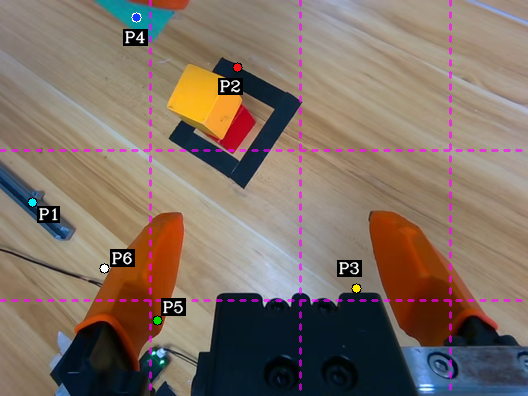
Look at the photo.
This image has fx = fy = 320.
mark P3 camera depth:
29 centimetres
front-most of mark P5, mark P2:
Mark P5
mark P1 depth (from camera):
36 centimetres
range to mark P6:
35 centimetres
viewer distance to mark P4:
37 centimetres
